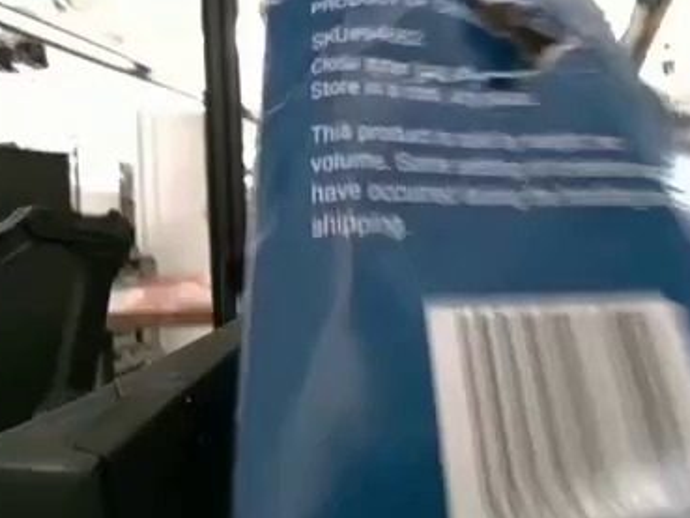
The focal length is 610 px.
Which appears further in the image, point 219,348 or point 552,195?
point 219,348

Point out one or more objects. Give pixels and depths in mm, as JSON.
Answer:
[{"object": "barcode panel", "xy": [573, 417], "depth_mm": 56}]

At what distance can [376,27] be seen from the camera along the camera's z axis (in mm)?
76

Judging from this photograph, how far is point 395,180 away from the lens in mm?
66

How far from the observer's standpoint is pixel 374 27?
7.6 centimetres

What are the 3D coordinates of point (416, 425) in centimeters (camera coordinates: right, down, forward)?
(0.7, 1.5, 5.6)

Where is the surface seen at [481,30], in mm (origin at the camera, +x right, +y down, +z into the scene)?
(17, -29, 75)

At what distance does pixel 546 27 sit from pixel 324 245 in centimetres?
4.1

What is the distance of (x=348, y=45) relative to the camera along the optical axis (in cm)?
7.5

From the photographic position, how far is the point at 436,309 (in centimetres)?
6.0

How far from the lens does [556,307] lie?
0.06 m

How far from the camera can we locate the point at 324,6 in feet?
0.26

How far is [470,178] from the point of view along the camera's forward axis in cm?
6.6

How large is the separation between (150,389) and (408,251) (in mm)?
36

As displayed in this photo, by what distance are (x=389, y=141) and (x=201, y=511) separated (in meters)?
0.05

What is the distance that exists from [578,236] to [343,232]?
25 millimetres

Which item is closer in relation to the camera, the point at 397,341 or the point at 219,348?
the point at 397,341
